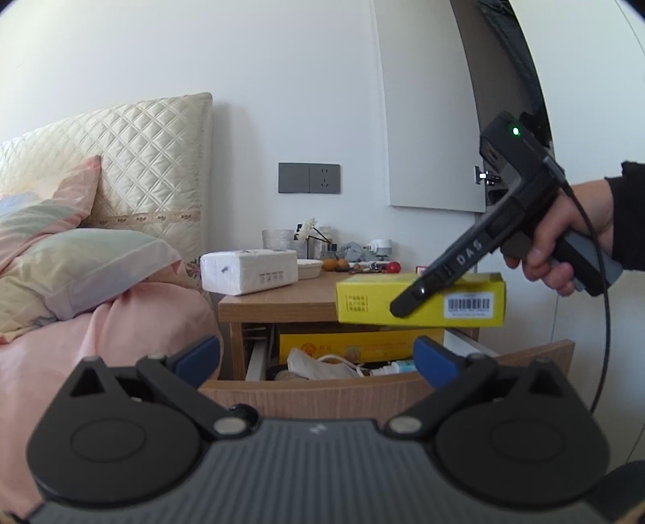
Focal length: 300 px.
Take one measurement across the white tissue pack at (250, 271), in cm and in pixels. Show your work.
True size ~ 15.3 cm
Endpoints: (201, 275), (297, 268)
Size in pixels = sqrt((297 - 201)**2 + (275 - 268)**2) = 96 px
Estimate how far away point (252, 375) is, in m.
0.32
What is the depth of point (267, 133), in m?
0.76
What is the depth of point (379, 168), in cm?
81.7
